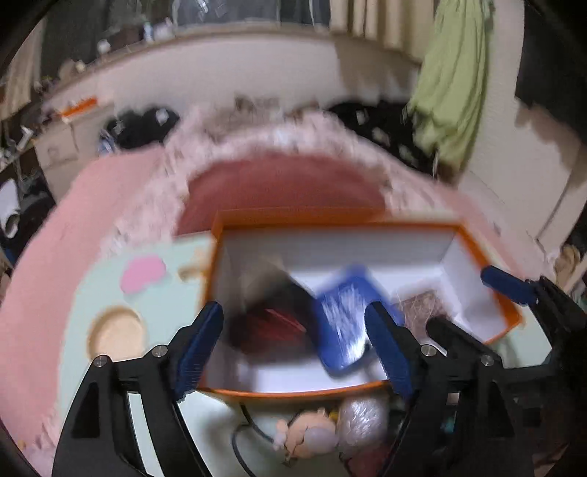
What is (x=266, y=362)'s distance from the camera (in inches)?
5.97

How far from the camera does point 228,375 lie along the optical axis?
14.0 centimetres

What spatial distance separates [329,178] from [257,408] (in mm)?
287

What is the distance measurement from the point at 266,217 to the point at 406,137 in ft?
3.689

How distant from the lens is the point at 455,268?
19.8 cm

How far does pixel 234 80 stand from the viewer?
91.0cm

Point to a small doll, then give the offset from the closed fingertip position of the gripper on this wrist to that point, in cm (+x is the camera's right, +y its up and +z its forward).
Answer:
(311,433), offset (1.1, -6.9, -3.8)

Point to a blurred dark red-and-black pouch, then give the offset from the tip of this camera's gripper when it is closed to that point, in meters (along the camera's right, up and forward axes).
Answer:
(272,312), offset (-0.013, -0.010, 0.019)

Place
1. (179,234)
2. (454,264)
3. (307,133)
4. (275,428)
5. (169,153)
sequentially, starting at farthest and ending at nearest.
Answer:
(169,153) > (307,133) > (179,234) > (454,264) > (275,428)

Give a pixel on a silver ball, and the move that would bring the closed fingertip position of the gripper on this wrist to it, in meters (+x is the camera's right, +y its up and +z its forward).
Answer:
[363,422], offset (0.041, -0.065, -0.036)

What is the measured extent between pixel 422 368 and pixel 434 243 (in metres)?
0.182

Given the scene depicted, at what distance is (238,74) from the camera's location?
2.927 feet

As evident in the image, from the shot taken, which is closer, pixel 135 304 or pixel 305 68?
pixel 135 304

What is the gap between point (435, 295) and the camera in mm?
176

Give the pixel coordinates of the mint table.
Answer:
(91, 294)

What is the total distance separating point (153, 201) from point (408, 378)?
597 mm

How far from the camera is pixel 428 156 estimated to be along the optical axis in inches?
34.06

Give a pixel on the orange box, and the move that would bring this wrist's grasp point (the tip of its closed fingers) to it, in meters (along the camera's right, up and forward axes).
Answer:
(367, 219), offset (0.063, 0.057, 0.050)

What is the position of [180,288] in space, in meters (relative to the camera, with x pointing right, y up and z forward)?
(-0.107, -0.041, 0.196)

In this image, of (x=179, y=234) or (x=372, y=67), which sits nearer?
(x=179, y=234)

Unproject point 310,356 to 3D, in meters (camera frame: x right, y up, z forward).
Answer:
(0.014, -0.084, 0.157)

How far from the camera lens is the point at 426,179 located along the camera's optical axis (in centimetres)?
86.4
